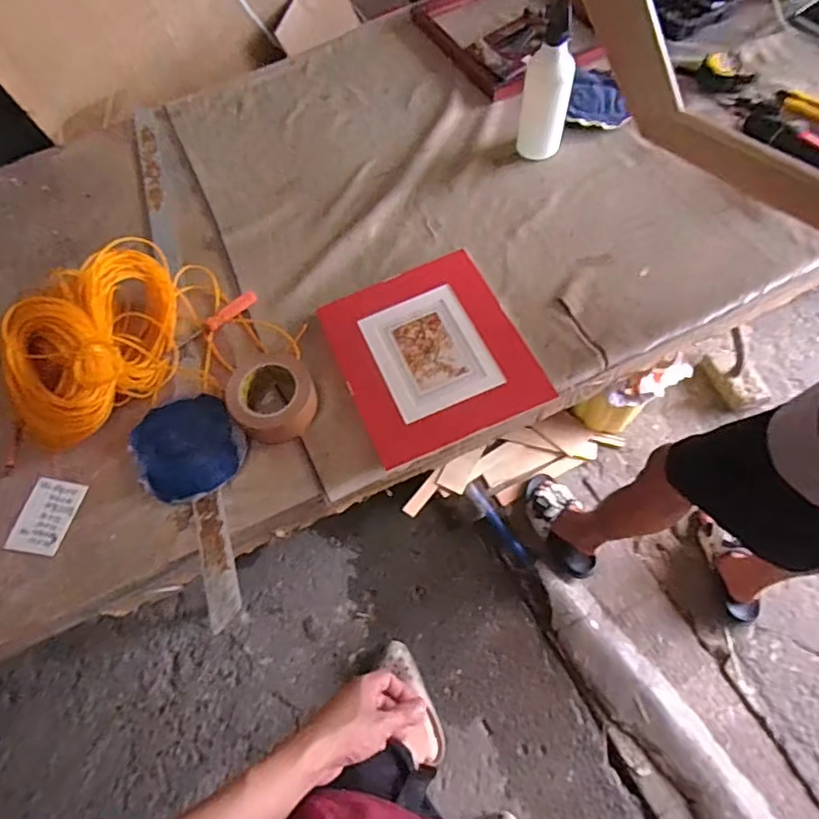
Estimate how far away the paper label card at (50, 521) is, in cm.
75.4
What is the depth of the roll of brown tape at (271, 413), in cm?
76.3
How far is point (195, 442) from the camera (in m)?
0.752
